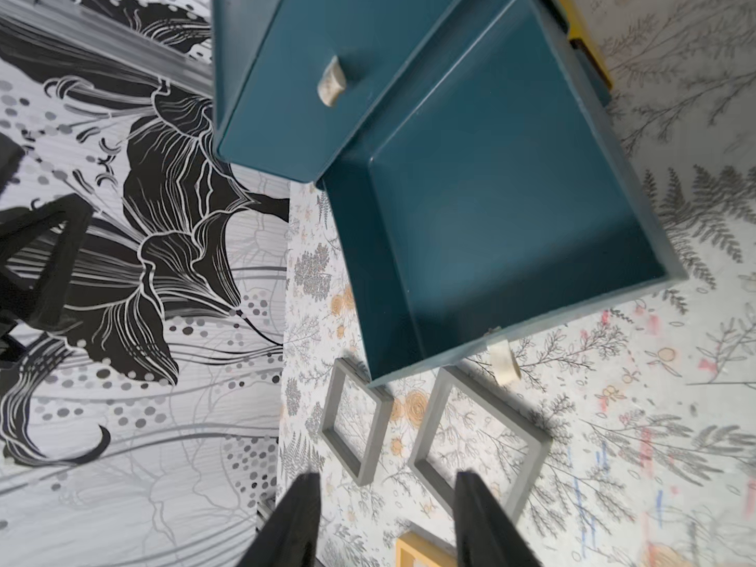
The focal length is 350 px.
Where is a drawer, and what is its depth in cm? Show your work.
Pixel: (365, 22)
Edge pixels: (275, 12), (381, 96)
Span in the image = √((381 − 275)² + (96 − 12)²) = 135 px
Real span ≈ 7.1 cm
Distance from the camera = focal length × real span ÷ span in the image = 350 × 7.1 ÷ 135 = 18.4 cm
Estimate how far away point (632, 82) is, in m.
0.250
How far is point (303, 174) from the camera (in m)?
0.270
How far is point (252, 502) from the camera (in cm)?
70.0
